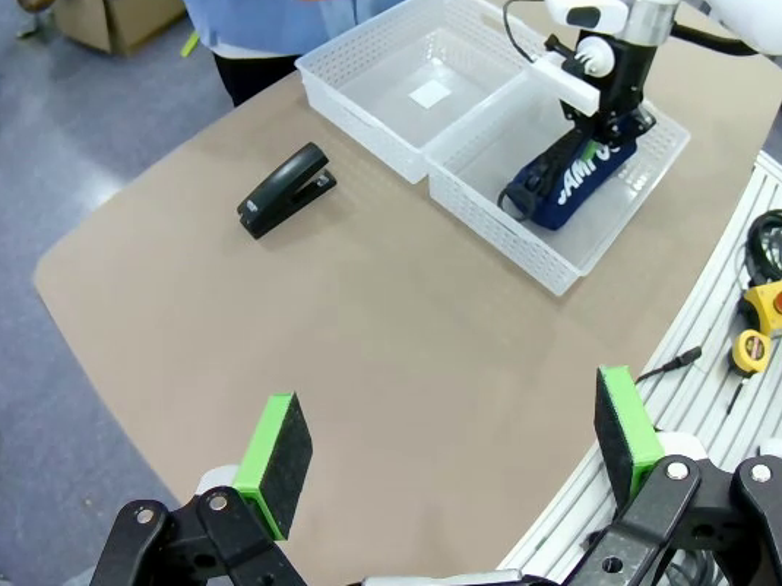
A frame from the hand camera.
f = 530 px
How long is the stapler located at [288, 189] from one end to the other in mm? 119 mm.
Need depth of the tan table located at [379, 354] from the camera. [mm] 520 mm.
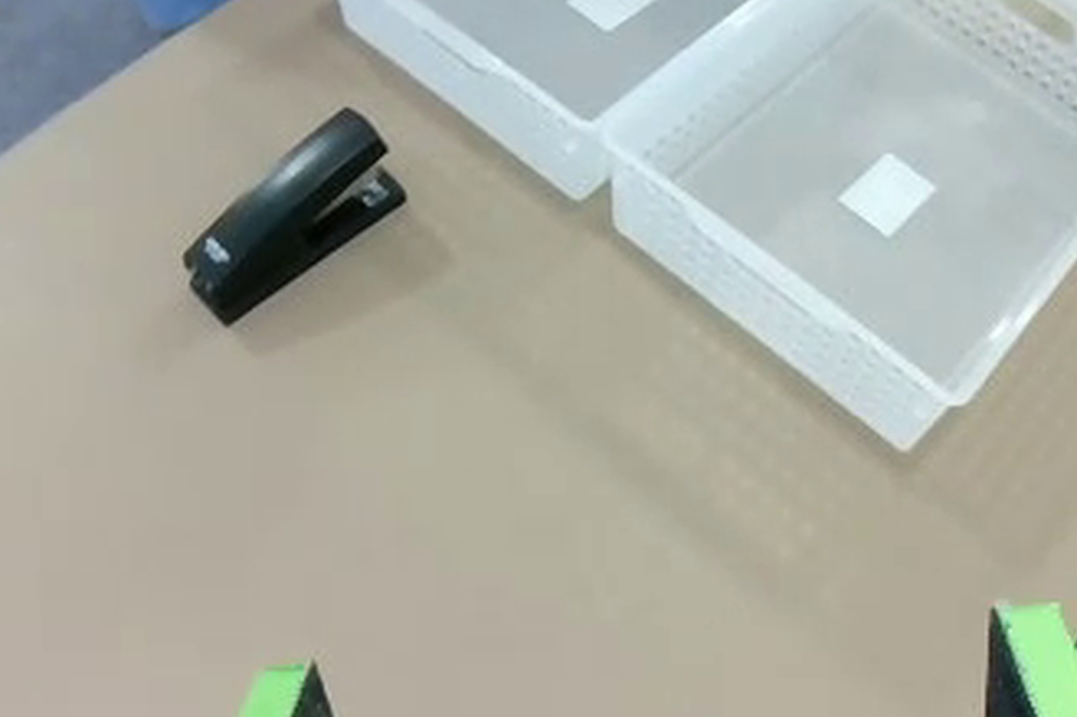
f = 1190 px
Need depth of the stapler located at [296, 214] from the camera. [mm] 562 mm.
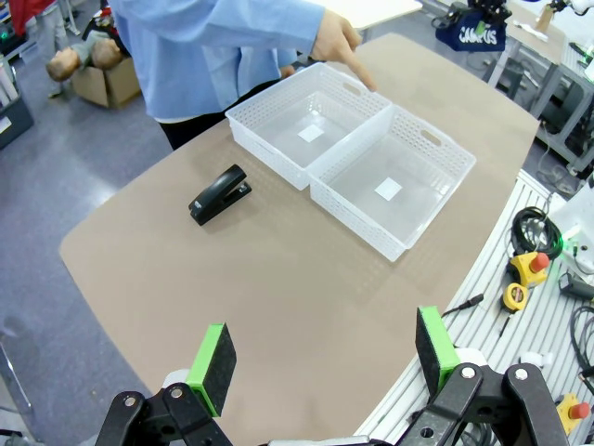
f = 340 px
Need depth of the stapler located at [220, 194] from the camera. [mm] 561 mm.
